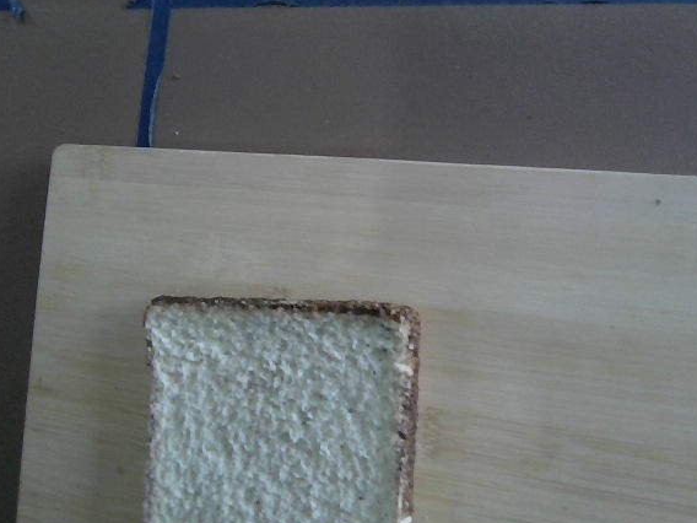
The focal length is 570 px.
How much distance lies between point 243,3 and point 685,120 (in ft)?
0.63

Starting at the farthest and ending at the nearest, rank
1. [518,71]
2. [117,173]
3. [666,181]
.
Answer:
[117,173], [518,71], [666,181]

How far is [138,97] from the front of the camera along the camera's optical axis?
272 millimetres

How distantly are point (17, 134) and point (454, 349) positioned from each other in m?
0.24

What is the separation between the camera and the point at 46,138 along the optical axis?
285 millimetres

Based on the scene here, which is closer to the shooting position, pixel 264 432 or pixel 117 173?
pixel 264 432

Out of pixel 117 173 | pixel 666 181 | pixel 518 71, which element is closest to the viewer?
pixel 666 181

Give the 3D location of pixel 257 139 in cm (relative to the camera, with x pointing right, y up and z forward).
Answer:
(-4.1, 5.5, 25.5)

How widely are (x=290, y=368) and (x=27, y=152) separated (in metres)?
0.18

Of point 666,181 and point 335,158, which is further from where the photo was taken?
point 335,158

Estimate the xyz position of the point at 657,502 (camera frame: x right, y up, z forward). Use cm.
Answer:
(10.6, -8.3, 19.2)

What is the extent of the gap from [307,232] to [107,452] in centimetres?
13.0

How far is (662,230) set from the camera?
0.646ft

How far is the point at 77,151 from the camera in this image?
0.853 feet

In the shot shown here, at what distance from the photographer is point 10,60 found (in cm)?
29.3

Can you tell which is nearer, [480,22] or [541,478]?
[541,478]

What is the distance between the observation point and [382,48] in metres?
0.24

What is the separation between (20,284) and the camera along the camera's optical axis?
283mm

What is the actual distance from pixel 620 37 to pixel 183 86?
189mm

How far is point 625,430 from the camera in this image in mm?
196

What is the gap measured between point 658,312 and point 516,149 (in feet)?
0.26

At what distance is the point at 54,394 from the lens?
0.26 m

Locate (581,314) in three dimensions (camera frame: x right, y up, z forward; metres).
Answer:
(0.083, -0.019, 0.202)
